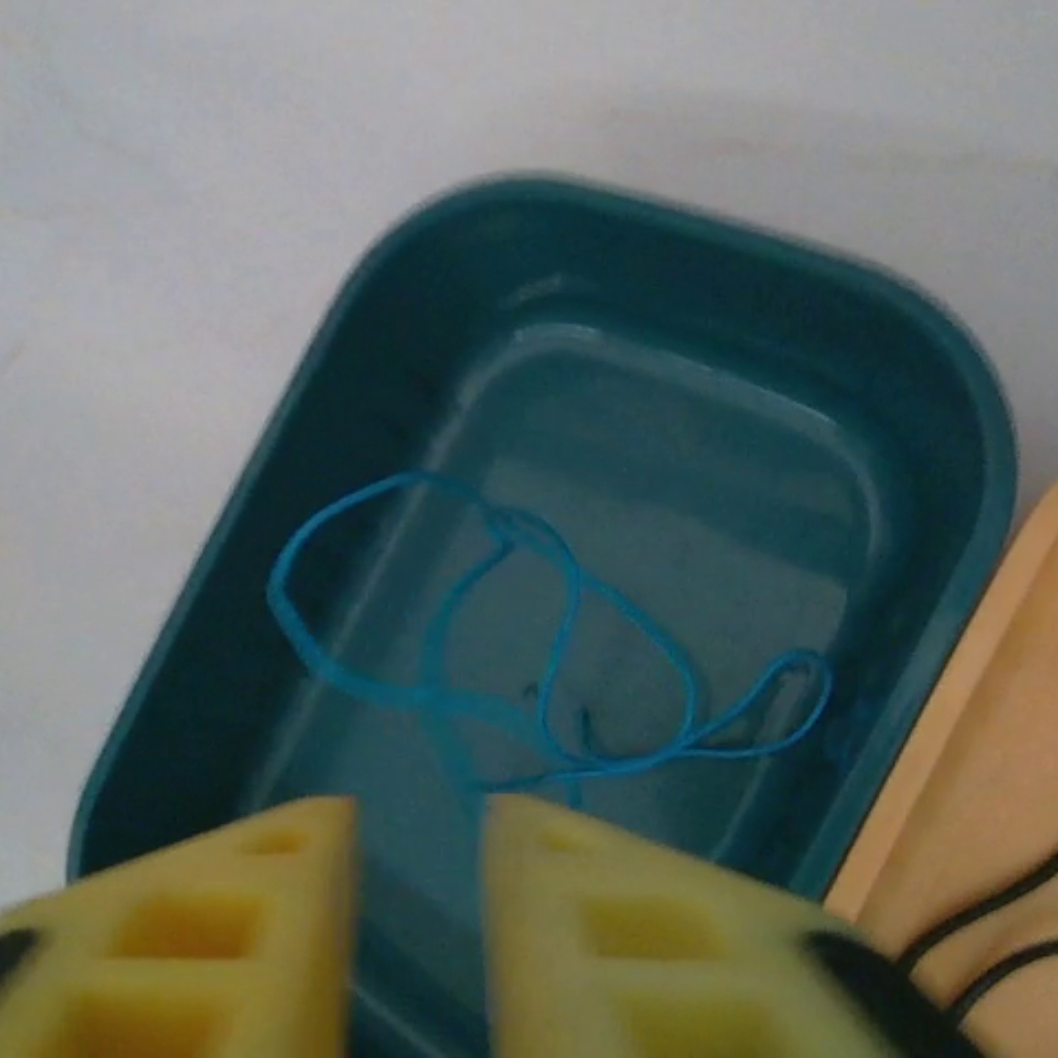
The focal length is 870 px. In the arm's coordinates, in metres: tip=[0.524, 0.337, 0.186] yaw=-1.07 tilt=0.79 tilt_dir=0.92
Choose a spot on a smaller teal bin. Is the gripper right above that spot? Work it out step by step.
Smaller teal bin: pixel (754, 428)
Where the gripper would land: (643, 781)
Offset right in the picture ≈ 0.037 m
Offset up in the picture ≈ 0.095 m
Picture right, in the arm's axes = (cos(yaw), sin(yaw)) = (cos(-1.07), sin(-1.07)) = (0.480, -0.877)
Picture up, in the arm's axes = (-sin(yaw), cos(yaw)) = (0.877, 0.480)
Move = offset right * picture right + offset up * picture up = 0.037 * (0.480, -0.877) + 0.095 * (0.877, 0.480) = (0.101, 0.013) m
Target = tip + move = (0.524, 0.337) + (0.101, 0.013) = (0.625, 0.350) m
Length of the move = sqrt(0.101^2 + 0.013^2) = 0.102 m
Lined up (within 0.02 m)? 0.102 >= 0.02, so no
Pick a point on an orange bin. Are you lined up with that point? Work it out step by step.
Orange bin: pixel (1010, 759)
Where the gripper would land: (643, 781)
Offset right in the picture ≈ 0.086 m
Offset up in the picture ≈ 0.007 m
Picture right, in the arm's axes = (cos(yaw), sin(yaw)) = (cos(-1.07), sin(-1.07)) = (0.480, -0.877)
Picture up, in the arm's axes = (-sin(yaw), cos(yaw)) = (0.877, 0.480)
Move = offset right * picture right + offset up * picture up = 0.086 * (0.480, -0.877) + 0.007 * (0.877, 0.480) = (0.047, -0.072) m
Target = tip + move = (0.524, 0.337) + (0.047, -0.072) = (0.571, 0.265) m
Length of the move = sqrt(0.047^2 + (-0.072)^2) = 0.086 m
Lined up (within 0.02 m)? 0.086 >= 0.02, so no
